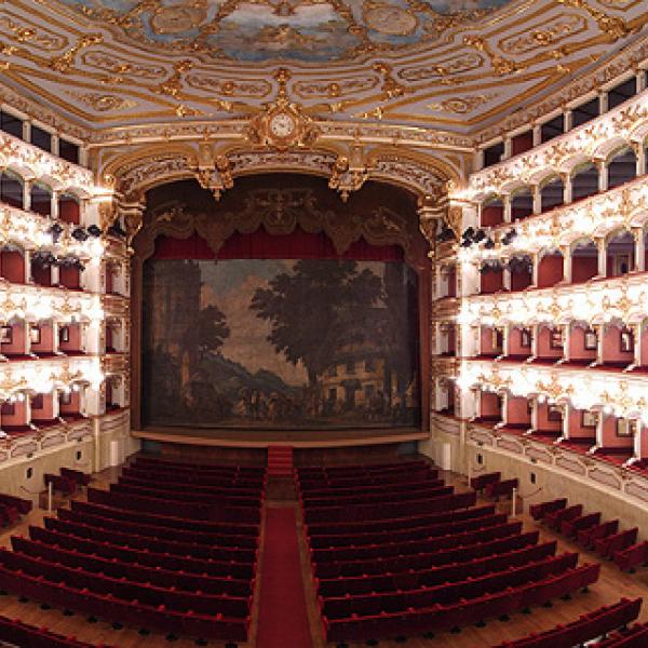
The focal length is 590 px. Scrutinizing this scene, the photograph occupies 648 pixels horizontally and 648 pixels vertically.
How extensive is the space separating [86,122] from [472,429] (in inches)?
637

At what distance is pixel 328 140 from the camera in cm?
1938

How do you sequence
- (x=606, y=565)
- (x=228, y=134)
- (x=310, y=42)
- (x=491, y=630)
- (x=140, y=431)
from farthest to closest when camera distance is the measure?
1. (x=140, y=431)
2. (x=228, y=134)
3. (x=310, y=42)
4. (x=606, y=565)
5. (x=491, y=630)

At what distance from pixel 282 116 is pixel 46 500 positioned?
12.8 m

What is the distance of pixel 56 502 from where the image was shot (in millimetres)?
16344

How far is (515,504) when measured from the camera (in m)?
16.4

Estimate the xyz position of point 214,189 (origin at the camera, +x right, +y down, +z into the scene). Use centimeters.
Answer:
(-380, -466, 2045)

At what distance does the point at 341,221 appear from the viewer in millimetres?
23078

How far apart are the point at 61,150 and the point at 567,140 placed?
50.8 ft

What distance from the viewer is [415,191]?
72.0 ft

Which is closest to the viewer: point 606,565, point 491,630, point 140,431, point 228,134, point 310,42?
point 491,630

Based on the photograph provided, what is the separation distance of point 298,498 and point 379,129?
470 inches

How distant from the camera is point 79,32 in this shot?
13539 mm

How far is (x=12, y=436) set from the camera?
15.9m

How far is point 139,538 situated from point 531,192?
14.6 metres

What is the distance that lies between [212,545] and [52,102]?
1351cm

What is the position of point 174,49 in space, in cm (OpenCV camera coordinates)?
(-368, -676, 1451)

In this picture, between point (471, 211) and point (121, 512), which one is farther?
point (471, 211)

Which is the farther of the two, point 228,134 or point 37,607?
point 228,134

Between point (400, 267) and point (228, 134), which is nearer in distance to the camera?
point (228, 134)

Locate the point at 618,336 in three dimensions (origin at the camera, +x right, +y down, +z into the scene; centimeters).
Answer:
(751, 32, 1505)

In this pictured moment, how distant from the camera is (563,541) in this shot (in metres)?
13.7

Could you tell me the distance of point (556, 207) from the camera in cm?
1653
